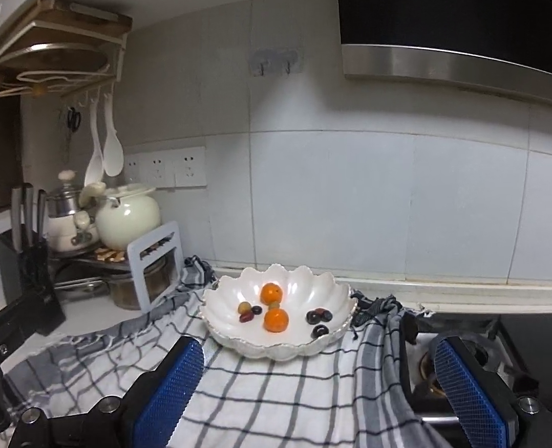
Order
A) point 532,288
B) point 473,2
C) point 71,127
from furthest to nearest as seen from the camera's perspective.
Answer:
point 71,127 → point 532,288 → point 473,2

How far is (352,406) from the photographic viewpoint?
368 mm

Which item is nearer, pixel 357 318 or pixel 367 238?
pixel 357 318

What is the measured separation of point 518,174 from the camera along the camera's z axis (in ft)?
1.647

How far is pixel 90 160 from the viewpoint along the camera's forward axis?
0.657 m

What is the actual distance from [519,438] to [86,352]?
0.630m

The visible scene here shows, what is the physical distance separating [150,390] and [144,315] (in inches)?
22.11

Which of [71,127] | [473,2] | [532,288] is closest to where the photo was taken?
[473,2]

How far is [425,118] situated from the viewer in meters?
0.536

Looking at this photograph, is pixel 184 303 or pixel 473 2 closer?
pixel 473 2

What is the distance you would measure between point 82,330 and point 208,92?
0.580m

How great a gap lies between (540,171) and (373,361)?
52.5cm

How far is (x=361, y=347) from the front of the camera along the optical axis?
47.2 centimetres

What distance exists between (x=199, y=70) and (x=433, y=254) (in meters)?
0.651

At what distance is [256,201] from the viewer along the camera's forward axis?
0.682 m

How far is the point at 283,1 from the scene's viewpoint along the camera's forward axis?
0.542 metres

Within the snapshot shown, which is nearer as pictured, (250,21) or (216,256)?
(250,21)

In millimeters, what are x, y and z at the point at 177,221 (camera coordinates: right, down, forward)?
(-242, -8, 753)

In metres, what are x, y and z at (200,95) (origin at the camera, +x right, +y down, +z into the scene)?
(-0.174, -0.285, 0.651)

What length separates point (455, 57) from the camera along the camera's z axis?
1.292 feet

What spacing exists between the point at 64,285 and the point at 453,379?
789mm

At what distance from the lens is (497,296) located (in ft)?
1.845

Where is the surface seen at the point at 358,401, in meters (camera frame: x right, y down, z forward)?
(0.104, 0.236, 0.363)
